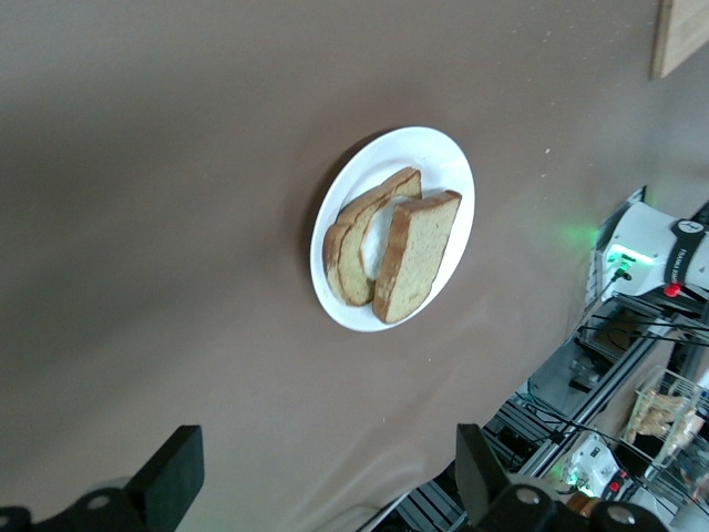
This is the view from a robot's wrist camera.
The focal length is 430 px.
side-to-side offset of the top slice at <415, 255> from fingertips
[mm] Answer in JSON. Count left as positive. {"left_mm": -68}
Project the fingertip-to-egg slice at <378, 239> vector onto the approach axis: how long is it, in mm? Answer in JSON. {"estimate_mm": 284}
How far off is the plate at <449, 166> from the fingertips in each gripper direction, in mm? Answer in JSON. Count left and down and forward as positive. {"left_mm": -109, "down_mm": -149, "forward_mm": 320}
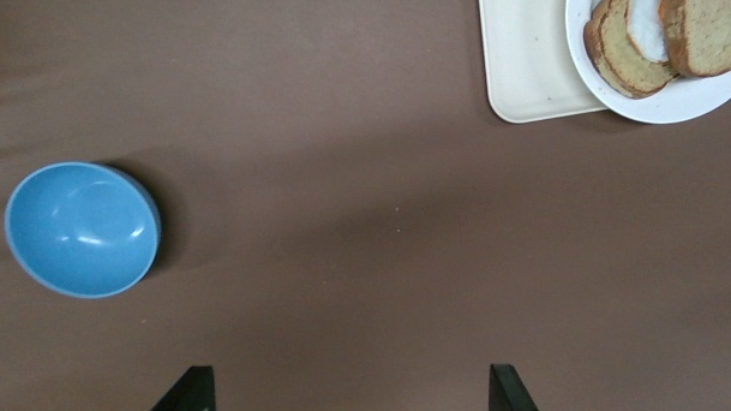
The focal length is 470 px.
side-to-side offset of the blue bowl at <82, 227> from fingertips
[mm] Answer in JSON. Positive means left. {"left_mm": 300}
Project the fingertip-to-blue bowl at <82, 227> vector onto the approach axis: how long is it, in mm? Answer in JSON. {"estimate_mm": 312}
